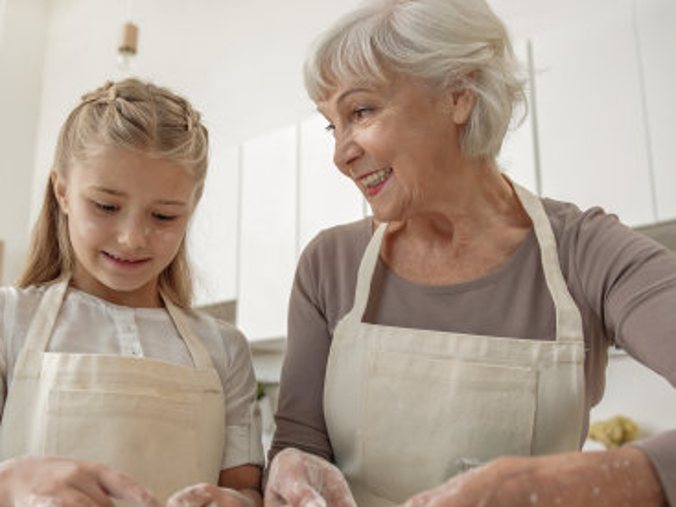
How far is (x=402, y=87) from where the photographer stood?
1.22 m

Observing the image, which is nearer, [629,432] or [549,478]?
[549,478]

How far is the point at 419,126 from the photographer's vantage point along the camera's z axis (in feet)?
3.98

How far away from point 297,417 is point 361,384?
0.44 feet

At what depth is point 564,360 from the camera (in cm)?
114

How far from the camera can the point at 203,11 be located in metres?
4.43

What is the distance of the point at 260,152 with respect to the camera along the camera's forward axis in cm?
344

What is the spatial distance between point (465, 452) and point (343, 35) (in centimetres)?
67

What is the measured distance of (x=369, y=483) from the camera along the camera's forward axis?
1.19 m

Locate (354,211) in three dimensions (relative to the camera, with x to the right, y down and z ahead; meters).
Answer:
(0.06, -0.16, 3.02)

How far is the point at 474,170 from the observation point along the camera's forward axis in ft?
4.28

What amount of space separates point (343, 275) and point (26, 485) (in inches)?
25.6

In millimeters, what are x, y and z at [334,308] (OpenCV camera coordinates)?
(-7, 95, 1308)

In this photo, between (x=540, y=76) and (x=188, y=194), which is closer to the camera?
(x=188, y=194)

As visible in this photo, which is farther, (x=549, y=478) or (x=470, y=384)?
(x=470, y=384)

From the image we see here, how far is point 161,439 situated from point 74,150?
503 millimetres

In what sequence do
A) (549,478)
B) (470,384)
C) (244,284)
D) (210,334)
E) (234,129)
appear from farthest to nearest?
(234,129) > (244,284) > (210,334) > (470,384) > (549,478)

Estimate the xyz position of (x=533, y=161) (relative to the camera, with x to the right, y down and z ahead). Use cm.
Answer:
(62, -29, 253)

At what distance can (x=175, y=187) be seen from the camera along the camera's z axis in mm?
1226

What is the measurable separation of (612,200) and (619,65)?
0.42 metres

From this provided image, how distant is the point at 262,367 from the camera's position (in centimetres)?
363

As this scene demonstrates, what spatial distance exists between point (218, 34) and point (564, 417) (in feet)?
11.9

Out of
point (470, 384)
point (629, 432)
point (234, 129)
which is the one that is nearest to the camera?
point (470, 384)
